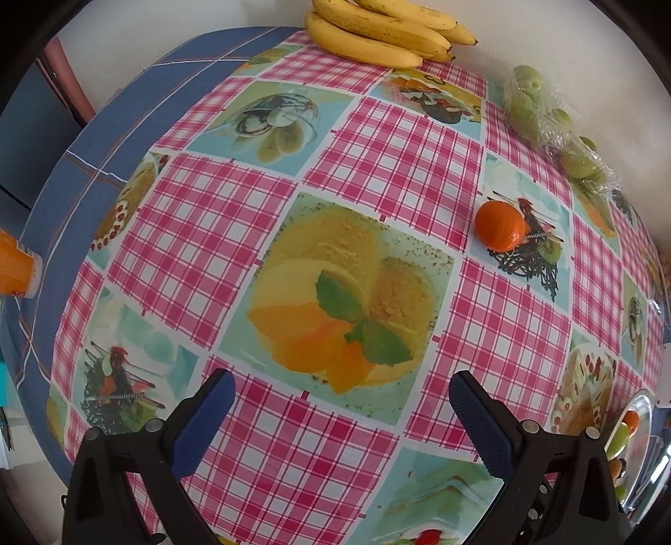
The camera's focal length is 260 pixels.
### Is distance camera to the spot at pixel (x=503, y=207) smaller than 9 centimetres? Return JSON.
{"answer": false}

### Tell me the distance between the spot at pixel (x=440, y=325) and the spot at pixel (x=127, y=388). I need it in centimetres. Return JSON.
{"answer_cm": 21.6}

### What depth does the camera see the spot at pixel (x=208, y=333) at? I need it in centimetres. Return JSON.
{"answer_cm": 13.9}

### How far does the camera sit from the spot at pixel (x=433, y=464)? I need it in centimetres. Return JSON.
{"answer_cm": 12.8}

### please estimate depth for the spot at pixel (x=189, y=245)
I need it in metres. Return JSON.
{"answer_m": 0.151}

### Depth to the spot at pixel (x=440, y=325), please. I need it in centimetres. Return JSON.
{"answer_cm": 14.9}

